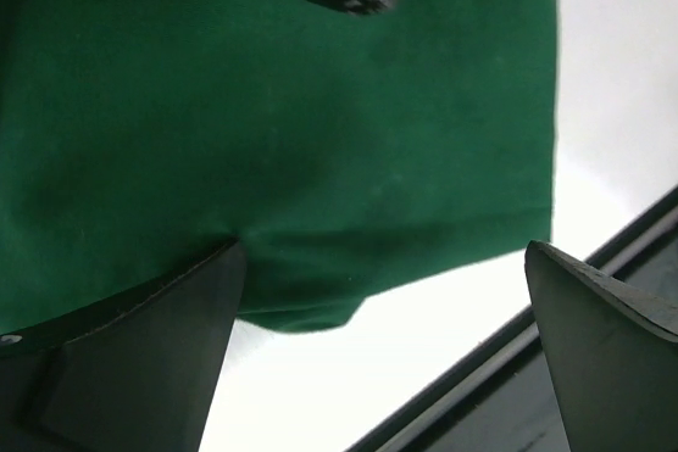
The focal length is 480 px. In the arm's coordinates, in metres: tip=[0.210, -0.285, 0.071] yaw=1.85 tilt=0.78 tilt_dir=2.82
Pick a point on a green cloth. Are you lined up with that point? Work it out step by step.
Green cloth: at (181, 116)
Spot straight below the gripper: (337, 236)
Gap right in the image ≈ -0.049 m
Gap up in the image ≈ 0.046 m
Image right, in the arm's axes = (cos(yaw), sin(yaw)) = (cos(1.85), sin(1.85)) = (-0.276, 0.961)
Image up, in the arm's axes = (-sin(yaw), cos(yaw)) = (-0.961, -0.276)
Move = gap right × image right + gap up × image up = -0.049 × (-0.276, 0.961) + 0.046 × (-0.961, -0.276) = (-0.031, -0.060) m
Target = tip + move = (0.210, -0.285) + (-0.031, -0.060) = (0.179, -0.345) m
Length of the move = √((-0.031)² + (-0.060)²) = 0.068 m
Lined up (within 0.02 m)? 0.068 ≥ 0.02, so no
